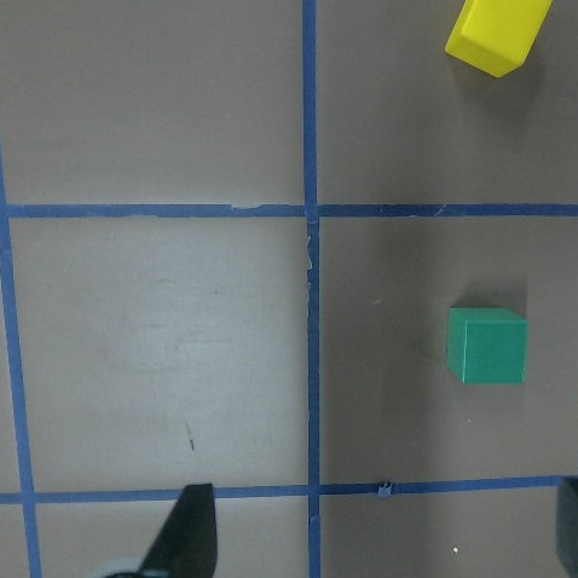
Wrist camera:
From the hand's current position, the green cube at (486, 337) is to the right.
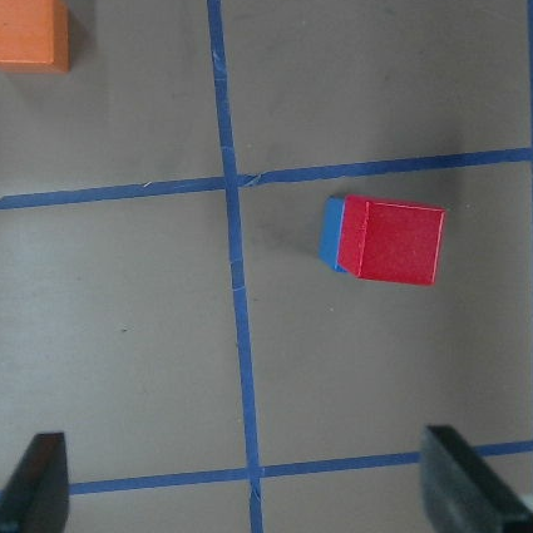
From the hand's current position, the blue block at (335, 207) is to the right.
